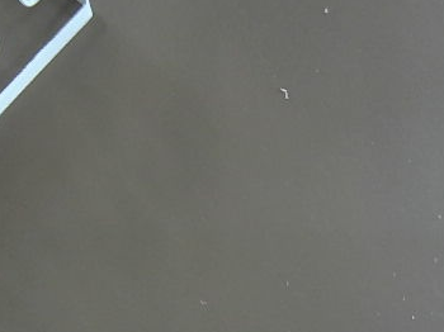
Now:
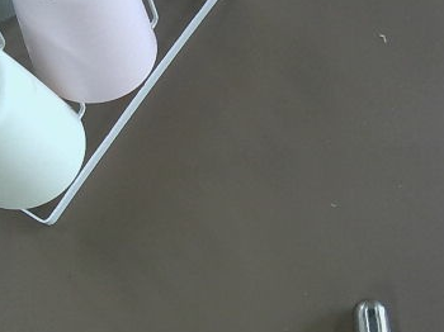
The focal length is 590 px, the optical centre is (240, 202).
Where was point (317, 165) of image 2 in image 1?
[187, 248]
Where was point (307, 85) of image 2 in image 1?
[185, 144]
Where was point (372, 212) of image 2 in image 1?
[250, 313]
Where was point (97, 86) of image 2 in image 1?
out of view
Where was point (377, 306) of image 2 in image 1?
out of view
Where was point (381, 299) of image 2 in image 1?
out of view
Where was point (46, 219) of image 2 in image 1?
out of view
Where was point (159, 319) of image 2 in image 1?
out of view
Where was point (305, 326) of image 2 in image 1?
out of view
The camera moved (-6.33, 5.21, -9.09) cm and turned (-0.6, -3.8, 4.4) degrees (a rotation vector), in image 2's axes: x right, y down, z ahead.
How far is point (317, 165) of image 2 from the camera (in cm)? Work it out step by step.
In image 1: (187, 248)
Lens distortion: small
Corrected for the turn = (187, 248) rotated by (0.6, 3.8, -4.4) degrees = (230, 244)
Shift in x = 230 − 317 = -87 px
Pixels from centre = 230 − 240 = -10 px
Depth = (focal length × move right − pixels from centre × move ahead) ÷ shift = (590 × (-6.33) − (-10) × (-9.09)) ÷ (-87) = (-3734.7 − 90.9) ÷ (-87) = -3825.6 ÷ (-87) = 44.0 cm
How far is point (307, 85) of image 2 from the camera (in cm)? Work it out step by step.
In image 1: (185, 144)
Lens distortion: small
Corrected for the turn = (185, 144) rotated by (0.6, 3.8, -4.4) degrees = (220, 141)
Shift in x = 220 − 307 = -87 px
Pixels from centre = 220 − 240 = -20 px
Depth = (focal length × move right − pixels from centre × move ahead) ÷ shift = (590 × (-6.33) − (-20) × (-9.09)) ÷ (-87) = (-3734.7 − 181.8) ÷ (-87) = -3916.5 ÷ (-87) = 45.0 cm
